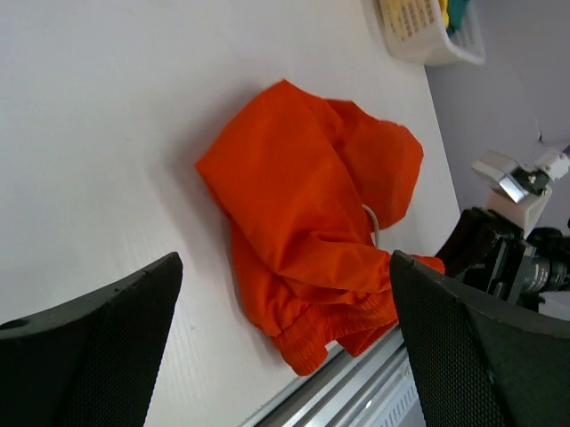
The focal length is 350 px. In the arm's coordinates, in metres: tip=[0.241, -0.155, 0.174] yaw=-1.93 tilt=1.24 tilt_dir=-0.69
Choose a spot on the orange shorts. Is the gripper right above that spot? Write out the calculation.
Orange shorts: at (303, 222)
Going straight down, the gripper lands at: (142, 273)
Gap right in the picture ≈ 0.114 m
Gap up in the picture ≈ 0.045 m
Picture right, in the arm's axes = (cos(yaw), sin(yaw)) = (cos(-1.93), sin(-1.93)) = (-0.352, -0.936)
Picture up, in the arm's axes = (-sin(yaw), cos(yaw)) = (0.936, -0.352)
Move = gap right · picture right + gap up · picture up = 0.114 · (-0.352, -0.936) + 0.045 · (0.936, -0.352) = (0.002, -0.123) m
Target = tip + move = (0.241, -0.155) + (0.002, -0.123) = (0.243, -0.278) m
Length of the move = √(0.002² + (-0.123)²) = 0.123 m
Lined up (within 0.02 m)? 0.123 ≥ 0.02, so no
